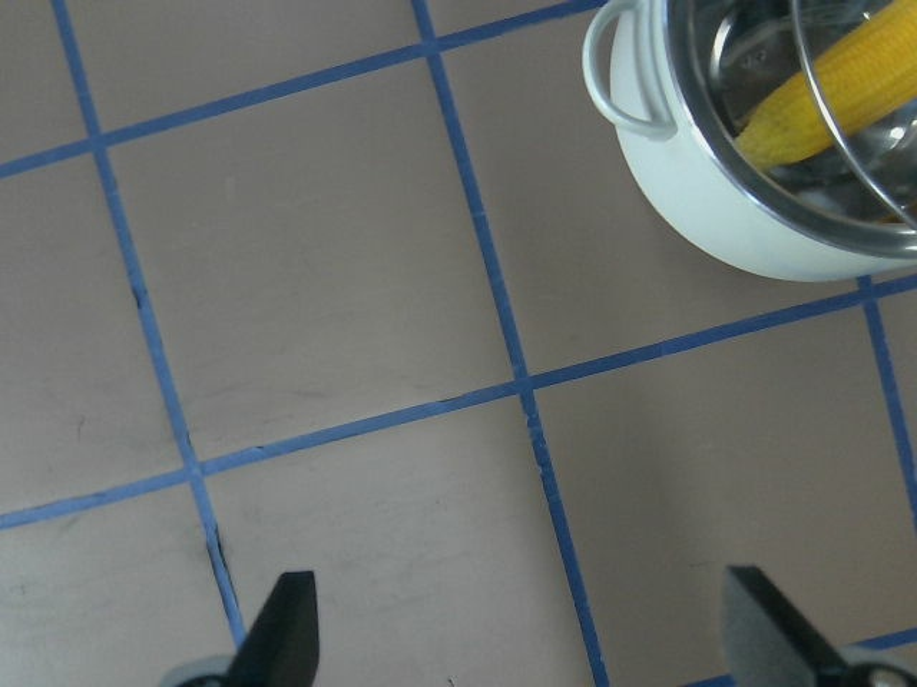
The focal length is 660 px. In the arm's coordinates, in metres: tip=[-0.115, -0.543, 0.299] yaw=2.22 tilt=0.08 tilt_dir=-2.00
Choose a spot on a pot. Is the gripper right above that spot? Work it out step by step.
Pot: pixel (717, 215)
Going straight down, the gripper lands at: (498, 415)
Gap right in the image ≈ 0.118 m
Gap up in the image ≈ 0.121 m
Image right, in the arm's axes = (cos(yaw), sin(yaw)) = (cos(2.22), sin(2.22)) = (-0.605, 0.797)
Image up, in the arm's axes = (-sin(yaw), cos(yaw)) = (-0.797, -0.605)
Move = gap right × image right + gap up × image up = 0.118 × (-0.605, 0.797) + 0.121 × (-0.797, -0.605) = (-0.168, 0.021) m
Target = tip + move = (-0.115, -0.543) + (-0.168, 0.021) = (-0.283, -0.522) m
Distance to move = √((-0.168)² + 0.021²) = 0.169 m
Lined up (within 0.02 m)? 0.169 ≥ 0.02, so no
